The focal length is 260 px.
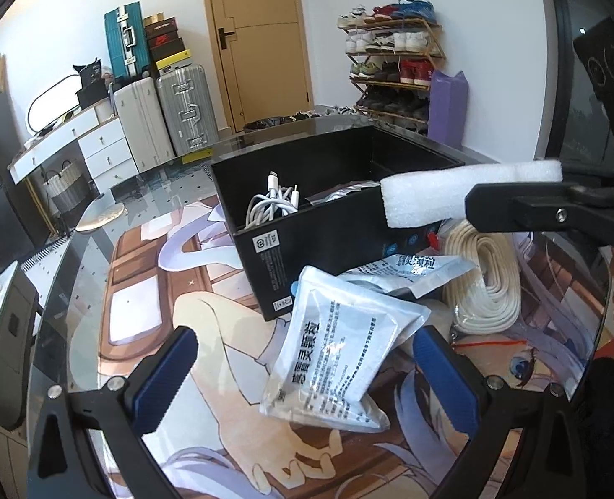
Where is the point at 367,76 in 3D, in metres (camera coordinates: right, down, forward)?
(0.408, -1.169, 1.420)

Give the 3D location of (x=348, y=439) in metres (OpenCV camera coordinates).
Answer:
(0.021, 0.098, 0.105)

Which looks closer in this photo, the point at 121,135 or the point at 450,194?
the point at 450,194

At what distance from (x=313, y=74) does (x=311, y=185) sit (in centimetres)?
259.4

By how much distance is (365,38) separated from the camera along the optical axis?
4.007ft

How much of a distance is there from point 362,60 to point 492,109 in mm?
1017

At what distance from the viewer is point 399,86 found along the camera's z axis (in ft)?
4.176

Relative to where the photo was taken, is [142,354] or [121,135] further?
[121,135]

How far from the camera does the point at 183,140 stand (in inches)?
61.28

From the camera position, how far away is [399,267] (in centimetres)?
16.3

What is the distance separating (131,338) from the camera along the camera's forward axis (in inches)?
6.33

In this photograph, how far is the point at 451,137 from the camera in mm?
1241

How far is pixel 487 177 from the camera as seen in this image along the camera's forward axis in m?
0.081

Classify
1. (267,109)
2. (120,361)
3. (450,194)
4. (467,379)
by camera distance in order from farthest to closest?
(267,109) > (120,361) > (450,194) > (467,379)

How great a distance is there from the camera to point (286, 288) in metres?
0.156

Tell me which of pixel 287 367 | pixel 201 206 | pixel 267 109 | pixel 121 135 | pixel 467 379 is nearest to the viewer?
pixel 467 379

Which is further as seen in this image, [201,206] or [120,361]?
[201,206]

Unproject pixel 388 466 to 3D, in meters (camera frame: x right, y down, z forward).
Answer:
(0.041, 0.109, 0.090)

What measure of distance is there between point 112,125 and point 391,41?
184.8cm

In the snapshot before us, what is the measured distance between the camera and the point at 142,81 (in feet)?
3.802

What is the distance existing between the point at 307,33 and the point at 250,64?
0.692 meters

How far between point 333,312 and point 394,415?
7.0 centimetres

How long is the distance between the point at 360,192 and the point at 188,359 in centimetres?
12.0
